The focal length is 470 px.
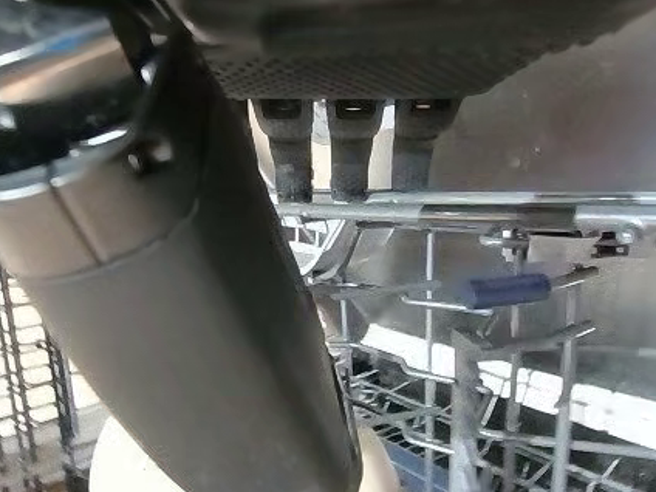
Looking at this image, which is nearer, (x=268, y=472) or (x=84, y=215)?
(x=84, y=215)

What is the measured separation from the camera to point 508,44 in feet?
0.240

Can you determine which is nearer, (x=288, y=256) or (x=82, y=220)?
(x=82, y=220)

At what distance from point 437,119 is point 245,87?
6.0 cm

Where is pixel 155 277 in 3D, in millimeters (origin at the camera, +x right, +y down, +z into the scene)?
(-22, 4, 58)

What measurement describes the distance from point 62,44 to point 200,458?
0.206 feet

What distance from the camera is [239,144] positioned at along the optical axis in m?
0.065

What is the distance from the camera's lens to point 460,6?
0.063 metres

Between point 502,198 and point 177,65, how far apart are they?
0.086 m

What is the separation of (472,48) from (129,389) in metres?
0.073

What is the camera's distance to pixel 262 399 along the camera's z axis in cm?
7.3

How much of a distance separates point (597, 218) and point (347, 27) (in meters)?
0.073

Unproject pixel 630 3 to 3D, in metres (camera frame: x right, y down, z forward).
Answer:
(0.037, -0.029, 0.061)

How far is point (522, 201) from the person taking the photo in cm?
11.4

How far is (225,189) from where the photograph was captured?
61 mm

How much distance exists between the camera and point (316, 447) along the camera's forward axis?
0.085 metres

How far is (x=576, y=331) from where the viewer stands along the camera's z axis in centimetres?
22.0

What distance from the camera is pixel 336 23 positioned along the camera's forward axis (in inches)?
2.63

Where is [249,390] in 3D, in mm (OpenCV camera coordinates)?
(-12, 23, 71)

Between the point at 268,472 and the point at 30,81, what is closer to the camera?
the point at 30,81

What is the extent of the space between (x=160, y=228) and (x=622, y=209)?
97mm
